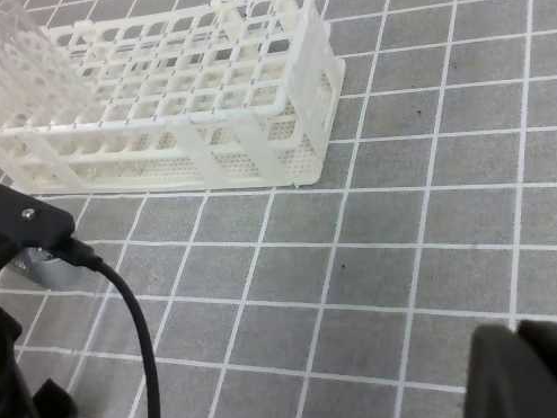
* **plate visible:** no
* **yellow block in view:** no
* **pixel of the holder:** 189,100
